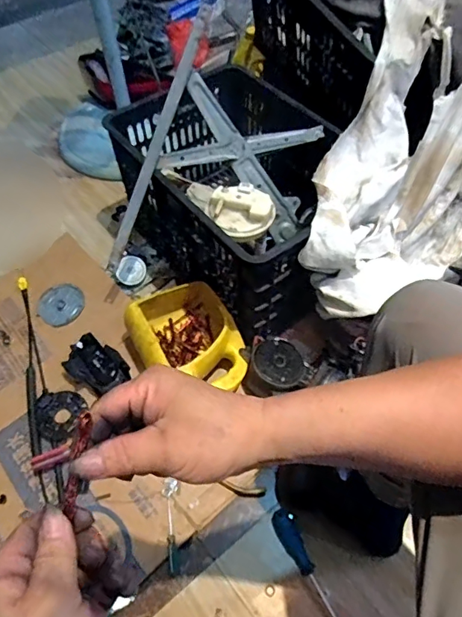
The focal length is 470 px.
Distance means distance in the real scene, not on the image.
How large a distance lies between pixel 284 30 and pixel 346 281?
2.088 ft

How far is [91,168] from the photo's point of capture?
1.271 meters

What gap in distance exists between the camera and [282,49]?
108.6 centimetres

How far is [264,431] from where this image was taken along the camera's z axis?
296mm

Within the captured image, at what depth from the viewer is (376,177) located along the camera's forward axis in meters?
0.800

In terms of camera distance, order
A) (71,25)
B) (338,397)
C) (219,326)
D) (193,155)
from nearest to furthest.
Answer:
(338,397) → (193,155) → (219,326) → (71,25)

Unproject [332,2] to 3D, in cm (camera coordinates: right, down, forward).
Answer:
(19.0, -57.1, 86.9)

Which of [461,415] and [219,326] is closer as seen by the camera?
[461,415]

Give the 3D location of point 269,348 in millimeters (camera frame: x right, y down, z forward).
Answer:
(71, 74, 859)

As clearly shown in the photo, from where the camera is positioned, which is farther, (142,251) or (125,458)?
(142,251)

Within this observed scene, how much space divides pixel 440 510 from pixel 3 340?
0.865 meters

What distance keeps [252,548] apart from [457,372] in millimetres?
543

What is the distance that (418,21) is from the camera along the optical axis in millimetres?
774

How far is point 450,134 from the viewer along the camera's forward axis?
0.850m

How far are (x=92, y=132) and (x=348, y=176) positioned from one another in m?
0.785

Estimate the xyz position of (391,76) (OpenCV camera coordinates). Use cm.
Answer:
(27.3, -39.3, 79.2)

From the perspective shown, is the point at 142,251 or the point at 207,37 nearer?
the point at 142,251

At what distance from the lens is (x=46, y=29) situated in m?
1.781

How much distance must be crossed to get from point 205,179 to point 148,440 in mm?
1010

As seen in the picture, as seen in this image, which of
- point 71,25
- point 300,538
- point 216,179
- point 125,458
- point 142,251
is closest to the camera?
point 125,458

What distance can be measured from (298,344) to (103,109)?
0.910 metres

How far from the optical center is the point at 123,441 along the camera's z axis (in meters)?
0.284

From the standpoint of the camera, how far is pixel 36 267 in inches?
41.05
